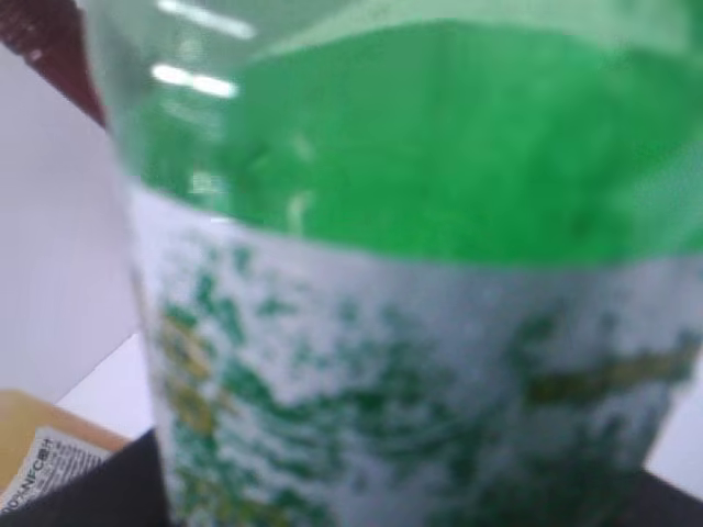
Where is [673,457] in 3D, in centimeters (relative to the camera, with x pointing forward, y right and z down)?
(19.5, 11.4, 7.5)

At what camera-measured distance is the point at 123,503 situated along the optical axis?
6.5 centimetres

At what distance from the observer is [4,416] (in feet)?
0.89

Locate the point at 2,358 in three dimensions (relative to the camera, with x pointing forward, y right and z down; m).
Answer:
(0.441, -0.285, 0.090)

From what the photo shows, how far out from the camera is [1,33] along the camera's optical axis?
0.22m

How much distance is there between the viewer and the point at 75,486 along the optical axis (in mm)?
69

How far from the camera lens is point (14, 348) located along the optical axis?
1.453 feet

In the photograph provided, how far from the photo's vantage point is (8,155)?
377 millimetres

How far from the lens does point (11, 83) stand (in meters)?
0.36

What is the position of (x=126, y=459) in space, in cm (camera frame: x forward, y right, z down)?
(7.6, -3.2, 3.0)

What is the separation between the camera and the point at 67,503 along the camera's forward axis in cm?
6.5

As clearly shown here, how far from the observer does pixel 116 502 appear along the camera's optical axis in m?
0.07
